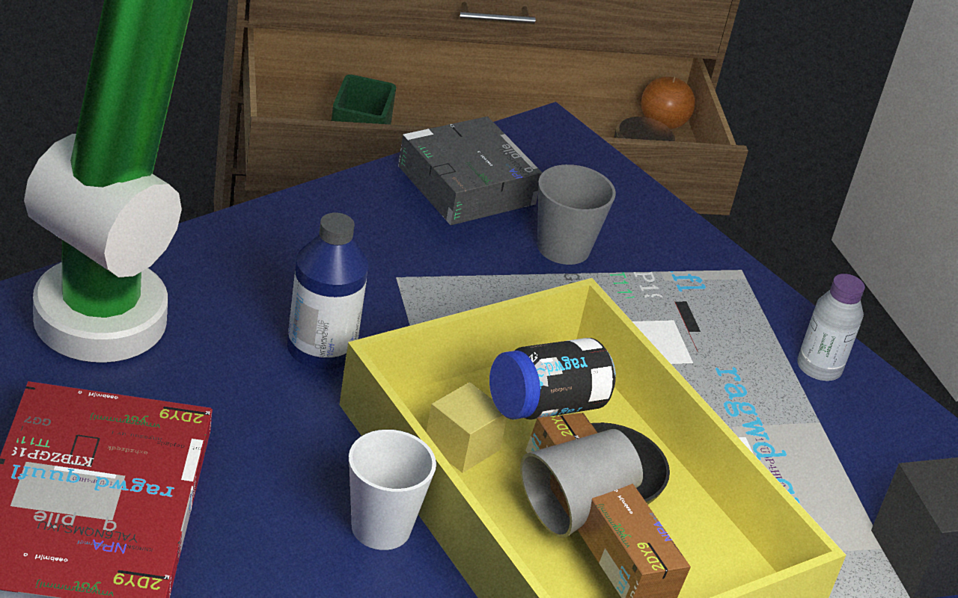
Query: distance from camera to the box at (469, 170) (cm)? Answer in JSON.
Result: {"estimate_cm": 187}
Query: Please verify whether the lens is less than 100 centimeters from the block at (466, 427). Answer in JSON.
Result: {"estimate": false}
Query: camera to pixel (35, 595) distance pls
Measure in cm. Answer in JSON.
Result: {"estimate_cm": 138}
